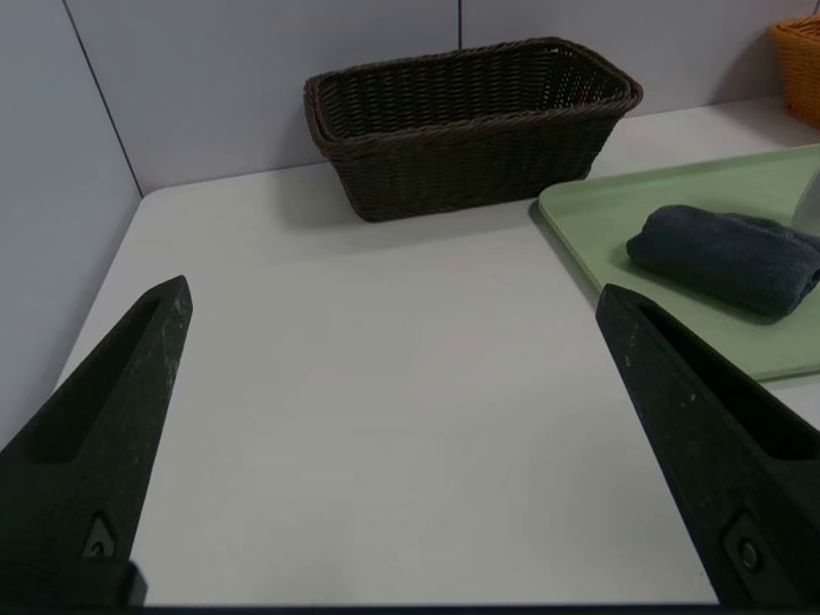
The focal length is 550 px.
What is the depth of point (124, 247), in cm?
59.2
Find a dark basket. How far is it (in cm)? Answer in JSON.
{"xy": [467, 124], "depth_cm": 46.3}
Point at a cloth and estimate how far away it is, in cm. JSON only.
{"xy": [731, 259], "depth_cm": 37.9}
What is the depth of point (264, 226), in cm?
58.3
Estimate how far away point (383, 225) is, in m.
0.552
